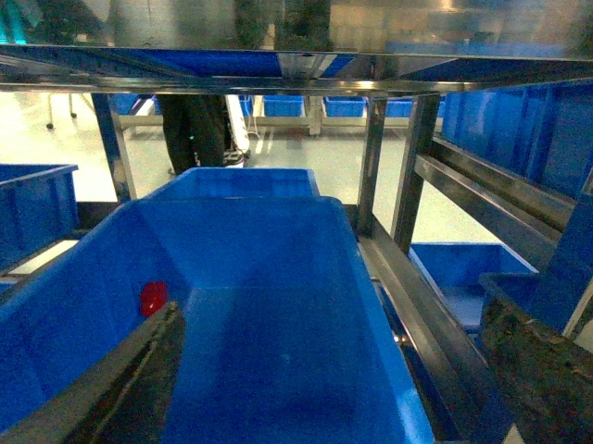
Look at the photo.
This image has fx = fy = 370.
Question: Give me the depth of pixel (540,210).
Answer: It's 0.518 m away.

Question: Along the viewing direction, how far away is pixel (329,375)?
Answer: Around 0.474 m.

Question: Which is closer: pixel (574,276), pixel (245,424)?
Answer: Should be pixel (574,276).

Question: Farther one, pixel (429,372) or pixel (521,329)?
Answer: It would be pixel (429,372).

